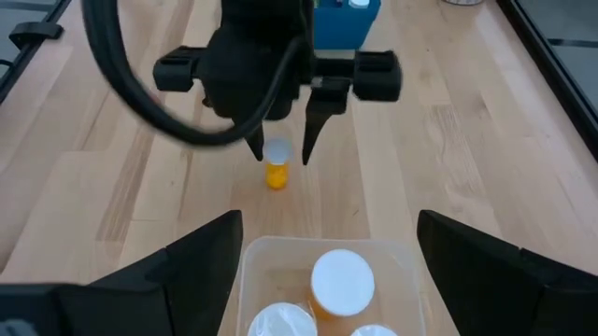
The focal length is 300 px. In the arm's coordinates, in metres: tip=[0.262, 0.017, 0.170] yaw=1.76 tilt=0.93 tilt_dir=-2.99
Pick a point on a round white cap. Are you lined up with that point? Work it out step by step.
Round white cap: at (343, 286)
Spot straight below the gripper: (308, 287)
Error right in the picture ≈ 0.024 m
Error up in the picture ≈ 0.001 m
Picture right, in the arm's axes = (cos(yaw), sin(yaw)) = (cos(1.76), sin(1.76)) = (-0.188, 0.982)
Picture up, in the arm's axes = (-sin(yaw), cos(yaw)) = (-0.982, -0.188)
Move = error right * picture right + error up * picture up = 0.024 * (-0.188, 0.982) + 0.001 * (-0.982, -0.188) = (-0.005, 0.023) m
Goal = tip + move = (0.262, 0.017) + (-0.005, 0.023) = (0.257, 0.040) m
Length of the move = sqrt((-0.005)^2 + 0.023^2) = 0.024 m
Lined up (within 0.02 m)? 0.024 >= 0.02, so no
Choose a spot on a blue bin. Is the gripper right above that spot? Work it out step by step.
Blue bin: at (343, 22)
Spot straight below the gripper: (308, 287)
Error right in the picture ≈ 0.053 m
Error up in the picture ≈ 0.339 m
Picture right, in the arm's axes = (cos(yaw), sin(yaw)) = (cos(1.76), sin(1.76)) = (-0.188, 0.982)
Picture up, in the arm's axes = (-sin(yaw), cos(yaw)) = (-0.982, -0.188)
Move = error right * picture right + error up * picture up = 0.053 * (-0.188, 0.982) + 0.339 * (-0.982, -0.188) = (-0.343, -0.012) m
Goal = tip + move = (0.262, 0.017) + (-0.343, -0.012) = (-0.081, 0.005) m
Length of the move = sqrt((-0.343)^2 + (-0.012)^2) = 0.343 m
Lined up (within 0.02 m)? 0.343 >= 0.02, so no
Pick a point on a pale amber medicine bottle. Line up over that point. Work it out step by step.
Pale amber medicine bottle: at (277, 147)
Spot straight below the gripper: (308, 287)
Error right in the picture ≈ -0.027 m
Error up in the picture ≈ 0.119 m
Picture right, in the arm's axes = (cos(yaw), sin(yaw)) = (cos(1.76), sin(1.76)) = (-0.188, 0.982)
Picture up, in the arm's axes = (-sin(yaw), cos(yaw)) = (-0.982, -0.188)
Move = error right * picture right + error up * picture up = -0.027 * (-0.188, 0.982) + 0.119 * (-0.982, -0.188) = (-0.112, -0.049) m
Goal = tip + move = (0.262, 0.017) + (-0.112, -0.049) = (0.150, -0.032) m
Length of the move = sqrt((-0.112)^2 + (-0.049)^2) = 0.122 m
Lined up to begin with (within 0.02 m)? 0.122 >= 0.02, so no
